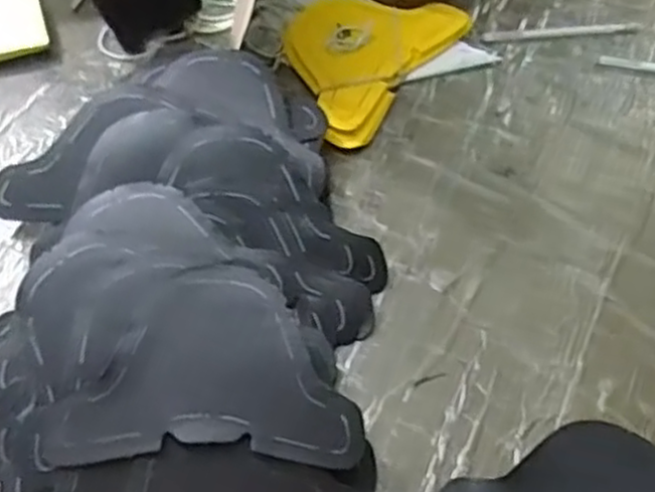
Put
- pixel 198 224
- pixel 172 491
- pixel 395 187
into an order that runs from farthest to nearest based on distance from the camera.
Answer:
1. pixel 395 187
2. pixel 198 224
3. pixel 172 491

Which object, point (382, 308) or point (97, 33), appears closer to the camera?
point (382, 308)

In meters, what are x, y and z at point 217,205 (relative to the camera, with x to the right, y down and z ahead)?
(-0.057, -0.021, 0.403)

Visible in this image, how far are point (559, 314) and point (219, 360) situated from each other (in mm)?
184

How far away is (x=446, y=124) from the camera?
1.563 ft

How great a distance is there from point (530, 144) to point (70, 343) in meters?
0.289

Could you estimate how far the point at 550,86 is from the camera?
0.495m

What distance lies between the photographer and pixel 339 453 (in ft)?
1.113

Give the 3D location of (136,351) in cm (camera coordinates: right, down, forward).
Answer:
(-8.5, 4.7, 34.6)

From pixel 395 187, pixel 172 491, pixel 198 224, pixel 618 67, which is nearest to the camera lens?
pixel 172 491

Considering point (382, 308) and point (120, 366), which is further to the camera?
point (382, 308)

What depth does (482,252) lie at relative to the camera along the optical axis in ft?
1.408

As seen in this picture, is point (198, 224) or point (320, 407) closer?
point (320, 407)

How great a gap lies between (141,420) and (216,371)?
0.038m

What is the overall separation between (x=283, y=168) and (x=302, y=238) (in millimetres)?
41

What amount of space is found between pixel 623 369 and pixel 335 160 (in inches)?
7.77

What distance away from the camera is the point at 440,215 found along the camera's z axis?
1.448ft

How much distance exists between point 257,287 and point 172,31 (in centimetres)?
22.3

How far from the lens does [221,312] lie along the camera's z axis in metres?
0.352

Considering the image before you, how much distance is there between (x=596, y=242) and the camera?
1.420 feet

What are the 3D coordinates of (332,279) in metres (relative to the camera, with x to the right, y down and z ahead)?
(0.003, 0.017, 0.401)

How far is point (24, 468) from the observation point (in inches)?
13.44

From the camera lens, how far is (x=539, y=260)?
1.399ft
